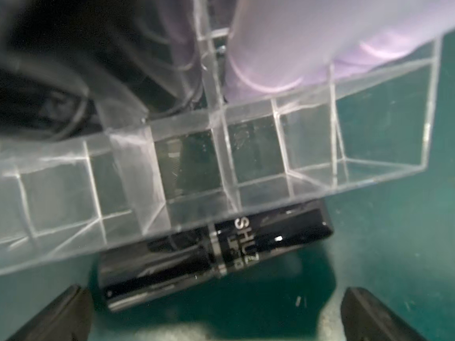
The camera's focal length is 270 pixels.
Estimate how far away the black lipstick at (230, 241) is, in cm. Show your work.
Real span ≈ 7.7 cm
Edge pixels: (98, 286), (326, 209)
Span in pixels = √((326 − 98)² + (286 − 209)²) = 241 px
Depth = focal length × real span ÷ span in pixels = 270 × 7.7 ÷ 241 = 8.6 cm
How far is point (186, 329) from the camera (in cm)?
10.0
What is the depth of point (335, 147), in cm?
9.9
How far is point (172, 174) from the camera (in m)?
0.10
